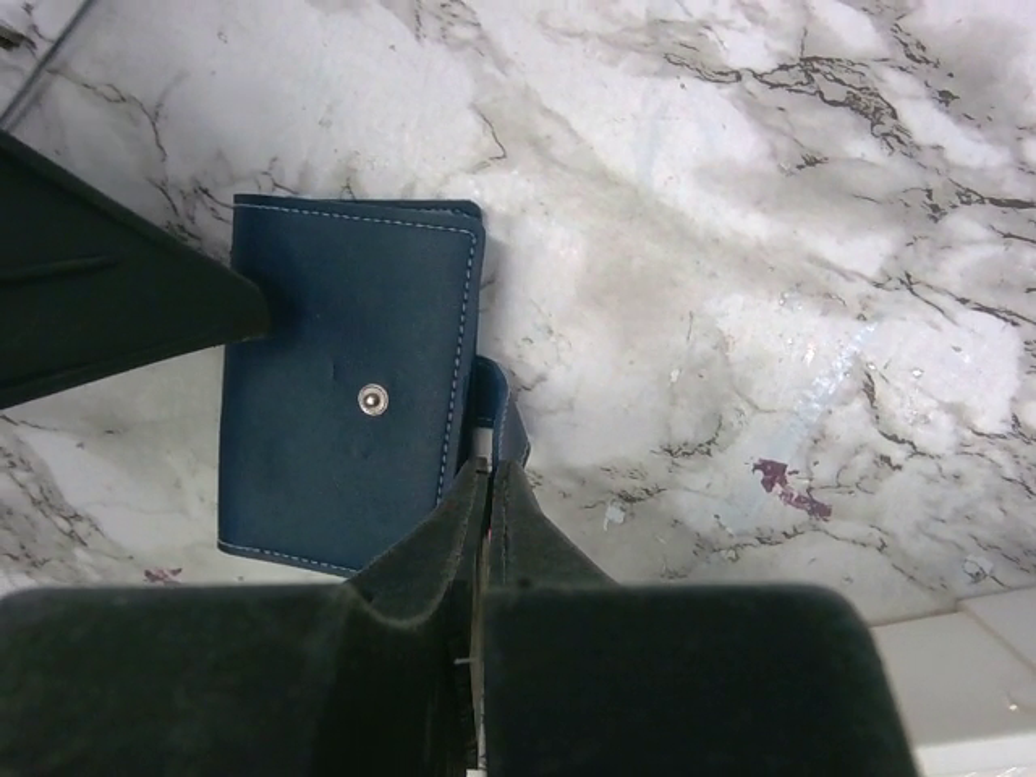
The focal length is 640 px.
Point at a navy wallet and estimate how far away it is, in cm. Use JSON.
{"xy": [347, 424], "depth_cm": 17.8}
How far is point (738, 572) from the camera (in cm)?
18.5
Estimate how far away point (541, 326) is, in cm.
18.5
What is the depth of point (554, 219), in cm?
18.1
